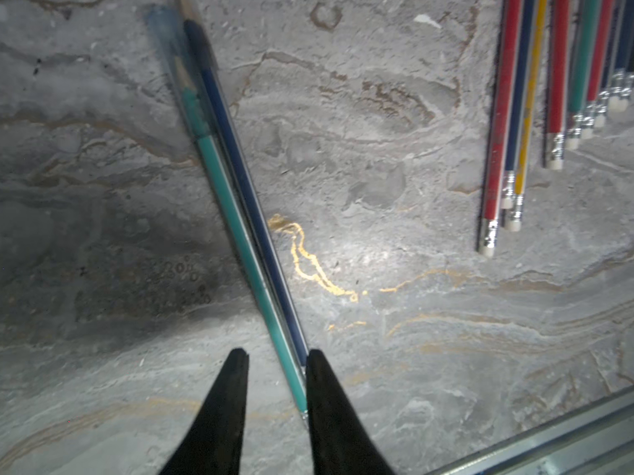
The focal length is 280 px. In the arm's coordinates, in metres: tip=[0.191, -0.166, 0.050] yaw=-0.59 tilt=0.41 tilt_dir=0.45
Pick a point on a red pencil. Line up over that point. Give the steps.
Red pencil: pixel (512, 0)
Where the gripper would land: (260, 312)
Error right in the picture ≈ 0.128 m
Error up in the picture ≈ 0.141 m
Picture right, in the arm's axes = (cos(yaw), sin(yaw)) = (cos(-0.59), sin(-0.59)) = (0.831, -0.556)
Picture up, in the arm's axes = (-sin(yaw), cos(yaw)) = (0.556, 0.831)
Move = error right × picture right + error up × picture up = 0.128 × (0.831, -0.556) + 0.141 × (0.556, 0.831) = (0.185, 0.046) m
Goal = tip + move = (0.191, -0.166) + (0.185, 0.046) = (0.376, -0.120) m
Length of the move = √(0.185² + 0.046²) = 0.191 m
Lined up before the move (within 0.02 m)? 0.191 ≥ 0.02, so no
